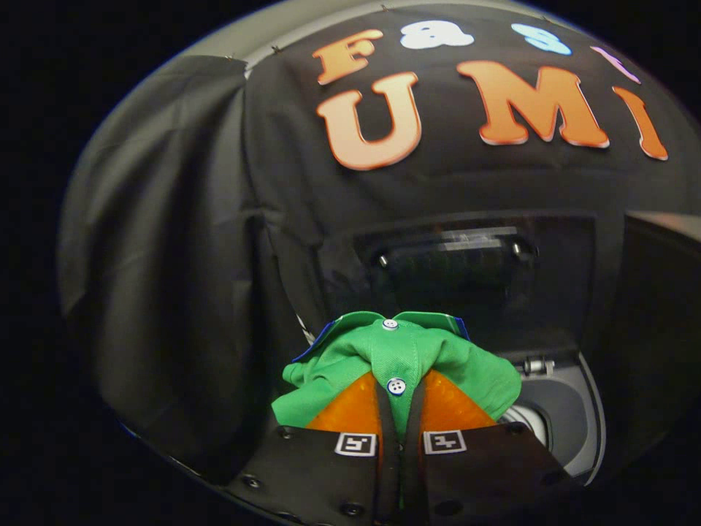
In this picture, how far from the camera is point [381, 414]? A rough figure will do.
85 mm, roughly.
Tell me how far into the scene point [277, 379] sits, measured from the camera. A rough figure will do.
About 702 mm from the camera.
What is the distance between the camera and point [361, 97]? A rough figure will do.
Around 523 mm.
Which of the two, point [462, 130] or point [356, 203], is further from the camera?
Point [356, 203] lies farther out.
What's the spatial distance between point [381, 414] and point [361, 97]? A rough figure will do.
Around 771 mm, point to point.
